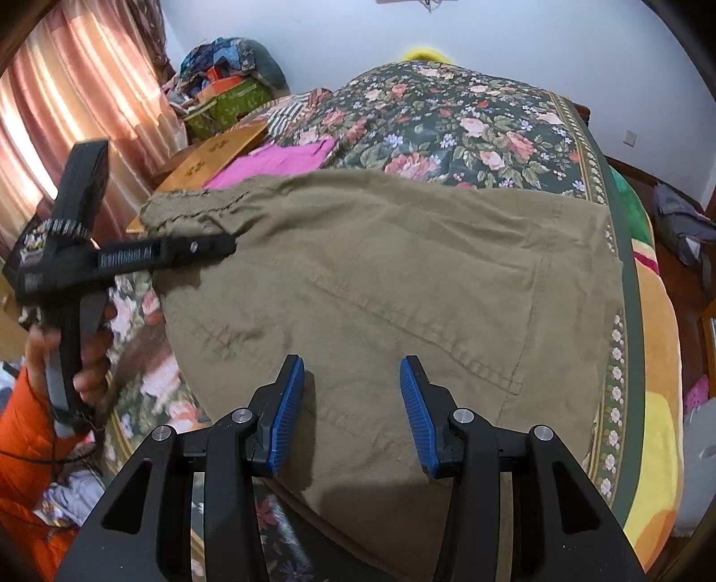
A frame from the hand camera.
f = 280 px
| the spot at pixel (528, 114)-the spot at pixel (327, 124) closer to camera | the spot at pixel (528, 114) |
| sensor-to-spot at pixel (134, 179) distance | 114.7 centimetres |
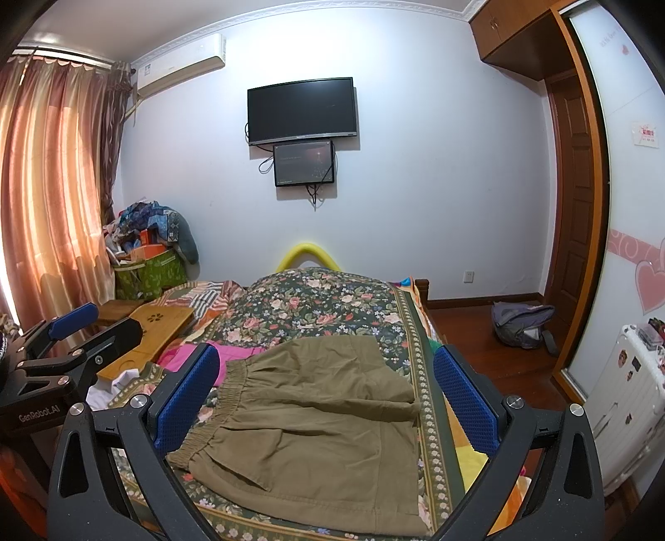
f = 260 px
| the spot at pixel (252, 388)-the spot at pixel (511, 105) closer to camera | the spot at pixel (252, 388) |
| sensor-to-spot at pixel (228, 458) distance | 27.1 centimetres |
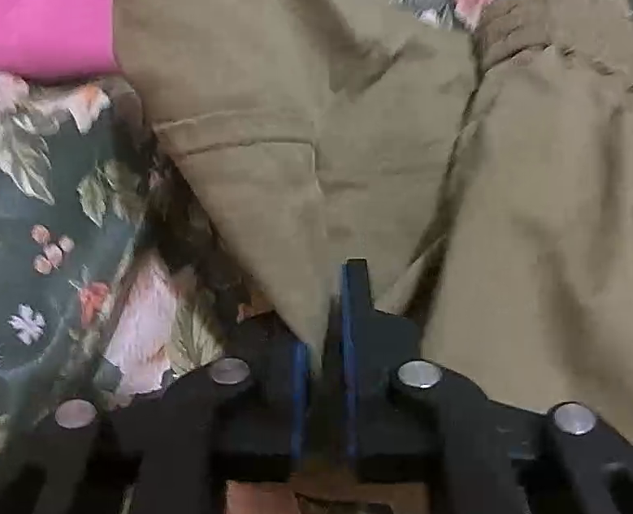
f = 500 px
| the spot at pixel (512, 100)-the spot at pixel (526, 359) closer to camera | the spot at pixel (526, 359) |
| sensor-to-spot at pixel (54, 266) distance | 14.9 centimetres |
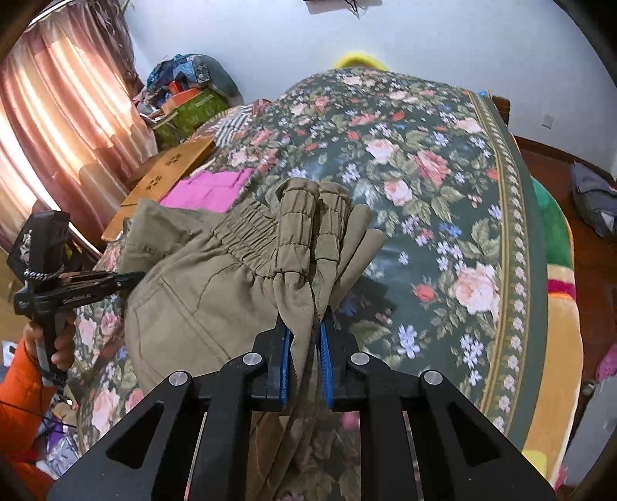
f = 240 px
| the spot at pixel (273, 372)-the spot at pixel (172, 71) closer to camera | the spot at pixel (273, 372) |
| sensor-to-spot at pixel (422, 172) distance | 25.2 centimetres |
